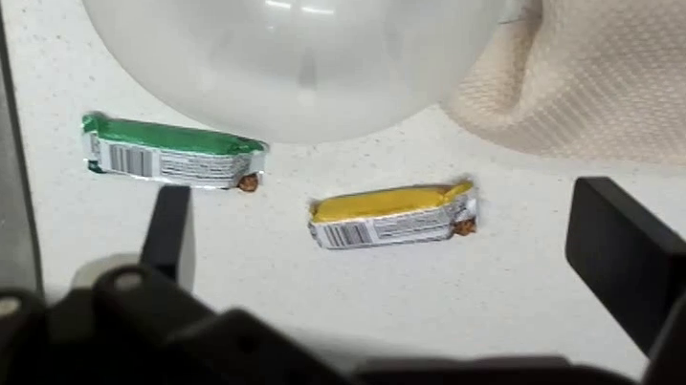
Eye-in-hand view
### How much more distant from the viewpoint is the yellow-wrapped bar @ <391, 217> than the bowl @ <300, 71>? [cm] Roughly is fine.
roughly 9cm

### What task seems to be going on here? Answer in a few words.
Probably picking up wrapped bars

### If I'm looking through this camera, how far away is point <261, 66>? [cm] Roughly is fine.
roughly 41cm

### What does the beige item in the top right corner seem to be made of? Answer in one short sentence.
It seems to be made of textured fabric.

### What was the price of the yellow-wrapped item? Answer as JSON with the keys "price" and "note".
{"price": null, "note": "The price can't be told from the photo."}

